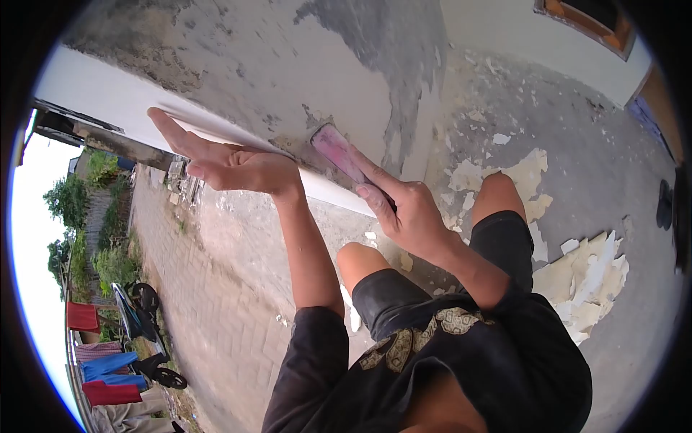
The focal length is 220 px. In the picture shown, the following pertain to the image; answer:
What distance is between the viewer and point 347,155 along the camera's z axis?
0.741ft

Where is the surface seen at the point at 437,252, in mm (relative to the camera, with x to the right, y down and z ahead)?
(96, 40, 235)

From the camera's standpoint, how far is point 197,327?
4.913 feet

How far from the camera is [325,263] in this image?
294 millimetres

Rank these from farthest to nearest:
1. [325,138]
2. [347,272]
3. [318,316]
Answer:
[347,272] > [318,316] > [325,138]

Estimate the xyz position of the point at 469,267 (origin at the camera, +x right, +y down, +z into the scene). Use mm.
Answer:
(146, 61, 243)

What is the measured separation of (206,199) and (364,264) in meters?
1.610

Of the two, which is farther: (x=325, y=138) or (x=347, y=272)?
(x=347, y=272)

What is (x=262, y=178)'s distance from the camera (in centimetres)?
15.8

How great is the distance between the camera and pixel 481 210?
48.6 cm

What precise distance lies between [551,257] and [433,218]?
27.09 inches

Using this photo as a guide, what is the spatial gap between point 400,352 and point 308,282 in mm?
171

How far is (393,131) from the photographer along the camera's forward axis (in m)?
0.391

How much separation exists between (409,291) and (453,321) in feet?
0.963

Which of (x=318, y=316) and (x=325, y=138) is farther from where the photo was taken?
(x=318, y=316)

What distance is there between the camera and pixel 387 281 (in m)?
0.565

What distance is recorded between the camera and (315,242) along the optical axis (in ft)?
0.875

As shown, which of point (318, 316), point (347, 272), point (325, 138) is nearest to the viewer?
point (325, 138)

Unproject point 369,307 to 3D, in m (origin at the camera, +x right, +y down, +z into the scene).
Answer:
(0.045, 0.235, 0.550)

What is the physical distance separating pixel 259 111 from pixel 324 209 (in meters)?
0.871

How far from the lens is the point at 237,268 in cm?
127.7

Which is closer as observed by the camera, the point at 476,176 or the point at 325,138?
the point at 325,138

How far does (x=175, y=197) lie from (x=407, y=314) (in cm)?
273.1
